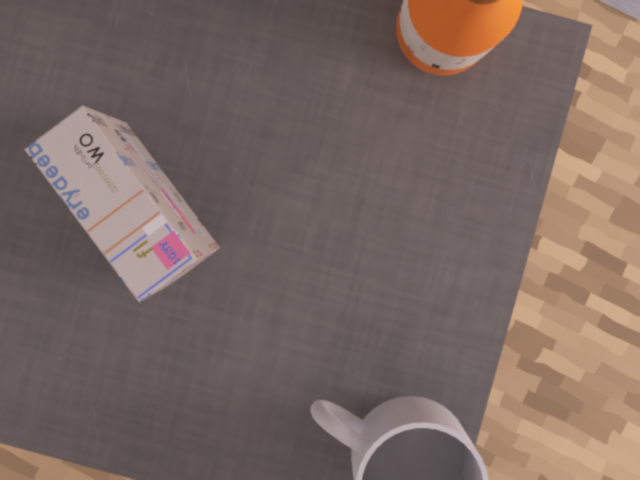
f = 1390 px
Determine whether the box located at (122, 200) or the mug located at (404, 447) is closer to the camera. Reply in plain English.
The box.

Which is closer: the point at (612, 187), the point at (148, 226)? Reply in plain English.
Pretty sure it's the point at (148, 226).

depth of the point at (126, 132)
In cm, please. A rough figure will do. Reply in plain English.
Maybe 84 centimetres.

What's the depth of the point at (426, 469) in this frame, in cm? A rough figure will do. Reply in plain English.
Maybe 88 centimetres.

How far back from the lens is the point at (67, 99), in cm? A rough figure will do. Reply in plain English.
Somewhere near 88 centimetres.

